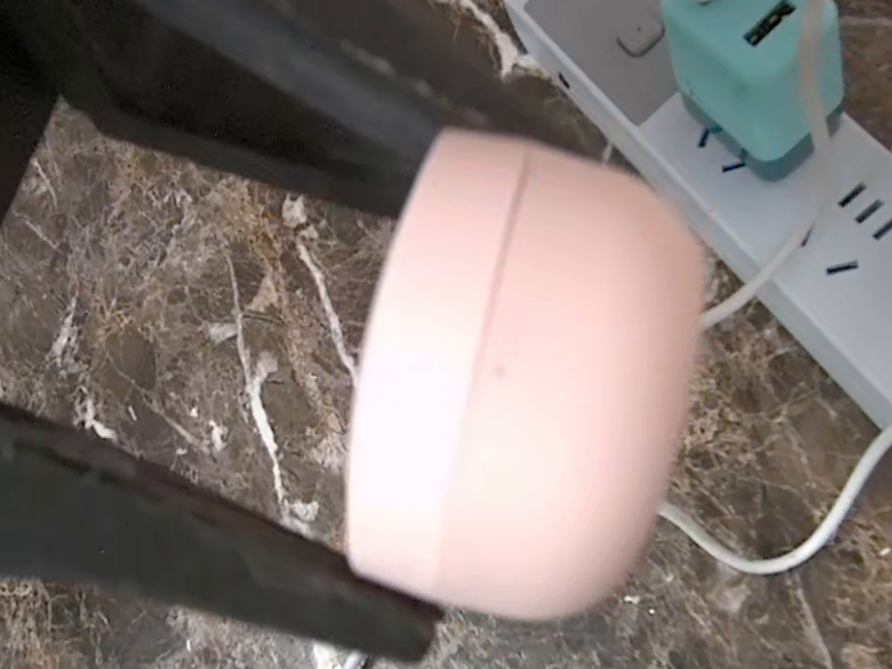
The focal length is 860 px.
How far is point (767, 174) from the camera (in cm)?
23.7
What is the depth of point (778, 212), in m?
0.238
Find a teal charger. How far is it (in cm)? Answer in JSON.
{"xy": [737, 36], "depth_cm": 20.6}
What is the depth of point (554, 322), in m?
0.065
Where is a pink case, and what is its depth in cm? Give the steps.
Location: (532, 335)
Edge pixels: (365, 345), (684, 417)
Size in the image = √((684 − 365)² + (417 − 345)²) = 327 px
Real size ≈ 2.6 cm
Depth = focal length × real size / size in the image = 860 × 2.6 / 327 = 6.8 cm
